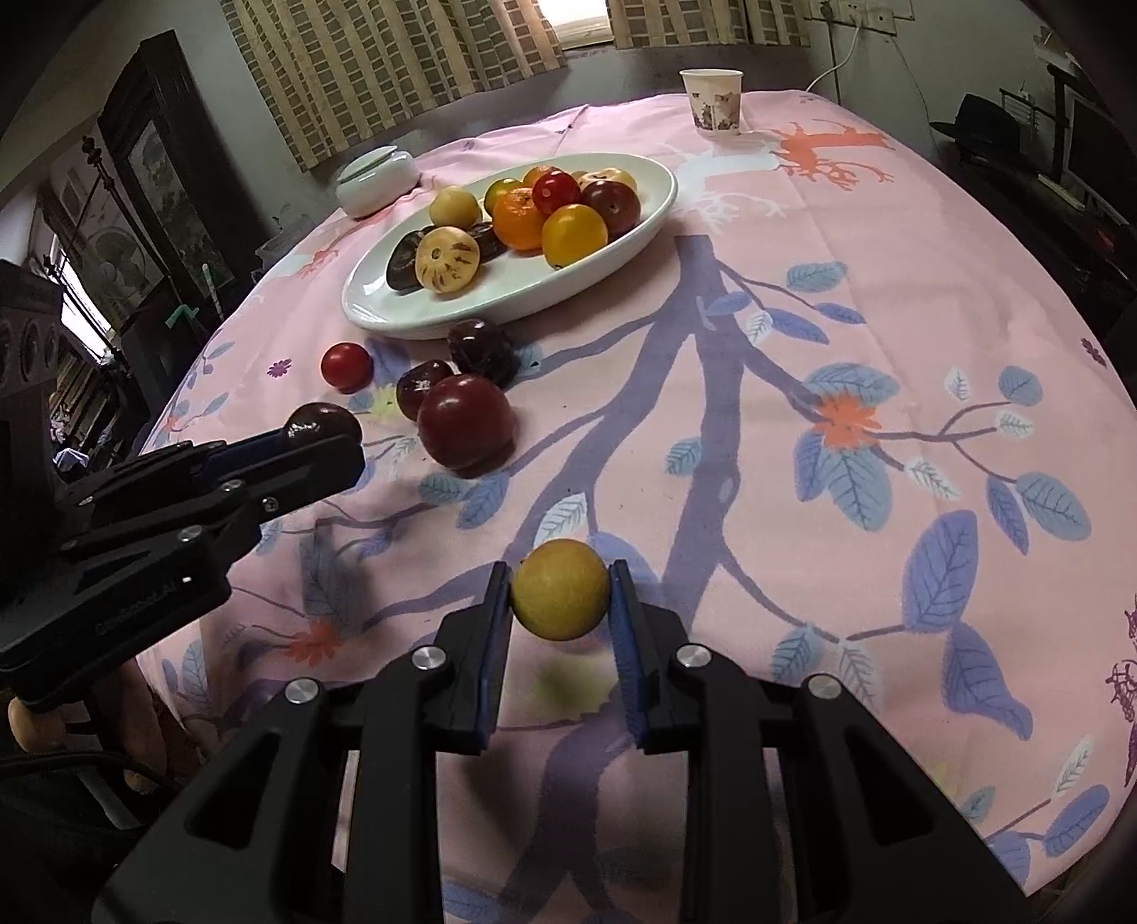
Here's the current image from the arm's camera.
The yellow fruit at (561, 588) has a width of 25 millimetres.
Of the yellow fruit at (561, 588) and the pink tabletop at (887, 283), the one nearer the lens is the yellow fruit.
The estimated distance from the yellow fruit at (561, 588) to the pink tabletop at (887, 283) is 234 millimetres.
